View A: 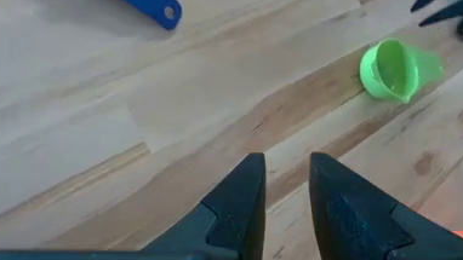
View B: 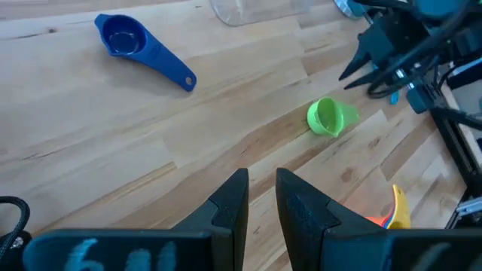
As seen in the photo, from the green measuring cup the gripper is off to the left.
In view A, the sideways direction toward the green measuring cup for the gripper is right.
